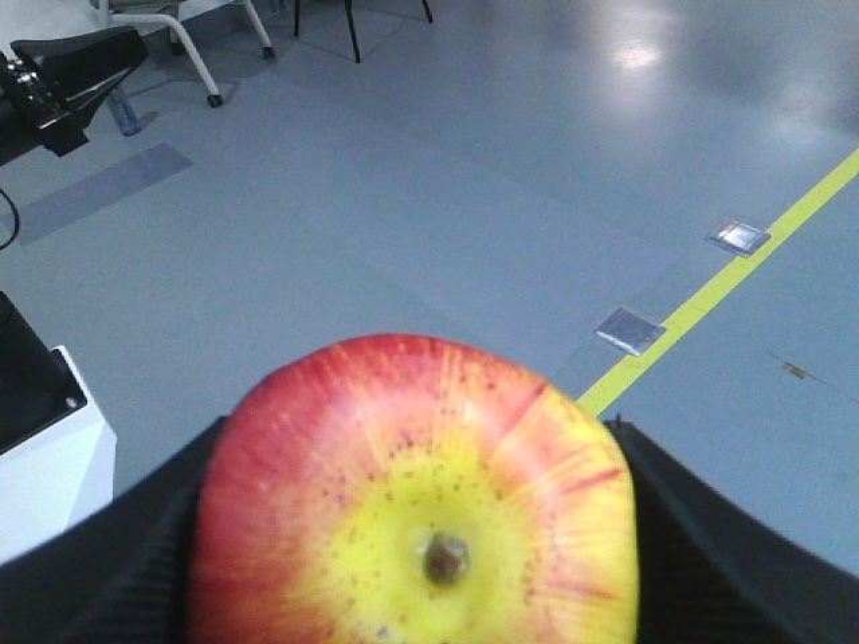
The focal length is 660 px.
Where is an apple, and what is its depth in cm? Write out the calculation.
Location: (407, 490)
Edges: (201, 489), (631, 489)
Size in pixels = 631 - 201 = 430 px
Actual size ≈ 6.2 cm
Distance = focal length * actual size / size in pixels = 660 * 6.2 / 430 = 9.5 cm
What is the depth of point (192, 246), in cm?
202.6
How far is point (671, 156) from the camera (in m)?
2.065
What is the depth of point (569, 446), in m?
0.098
